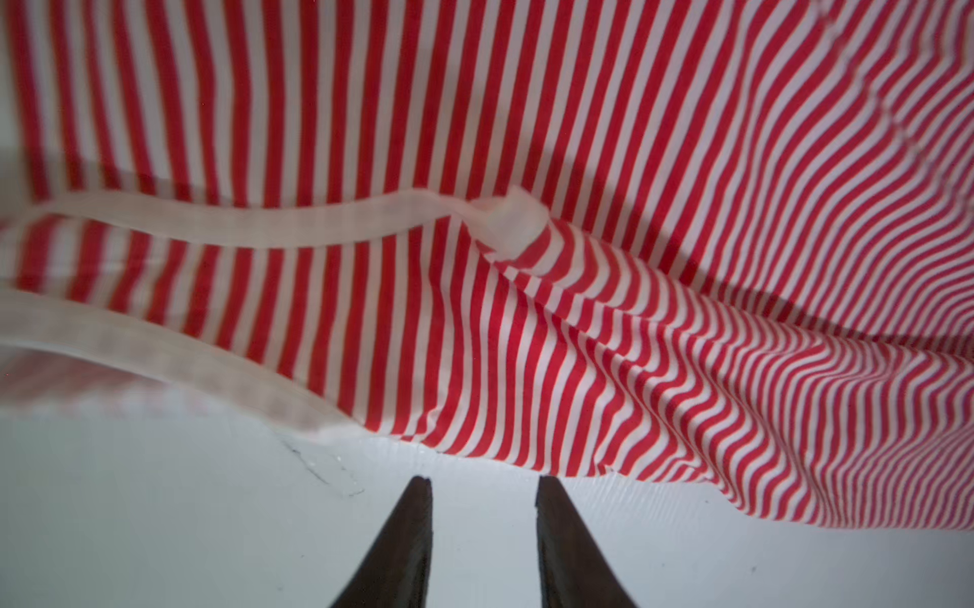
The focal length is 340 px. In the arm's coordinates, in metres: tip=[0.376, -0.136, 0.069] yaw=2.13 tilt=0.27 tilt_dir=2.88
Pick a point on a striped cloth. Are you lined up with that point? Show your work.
Striped cloth: pixel (711, 319)
Spot straight below the gripper: (458, 399)
Offset right in the picture ≈ 0.113 m
Offset up in the picture ≈ 0.026 m
Picture right, in the arm's axes = (cos(yaw), sin(yaw)) = (cos(2.13), sin(2.13)) = (-0.531, 0.848)
Picture up, in the arm's axes = (-sin(yaw), cos(yaw)) = (-0.848, -0.531)
Move = offset right × picture right + offset up × picture up = 0.113 × (-0.531, 0.848) + 0.026 × (-0.848, -0.531) = (-0.082, 0.082) m
Goal = tip + move = (0.376, -0.136) + (-0.082, 0.082) = (0.294, -0.054) m
Distance to move = √((-0.082)² + 0.082²) = 0.116 m
Lined up (within 0.02 m)? 0.116 ≥ 0.02, so no
